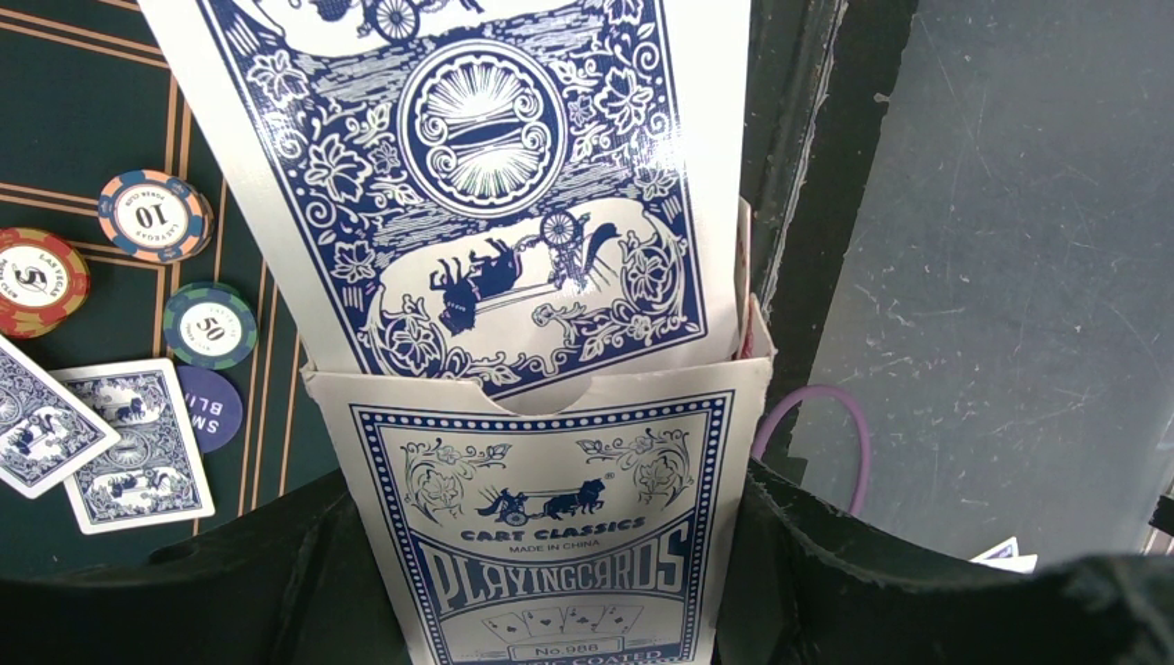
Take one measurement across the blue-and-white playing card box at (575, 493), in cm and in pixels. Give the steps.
Physical size: about 6.4 cm
Opposite edges: (375, 554), (751, 440)
Size in pixels = sqrt((751 - 375)^2 + (554 - 440)^2) = 393 px
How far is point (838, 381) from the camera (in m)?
0.400
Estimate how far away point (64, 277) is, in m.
0.253
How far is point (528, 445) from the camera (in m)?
0.084
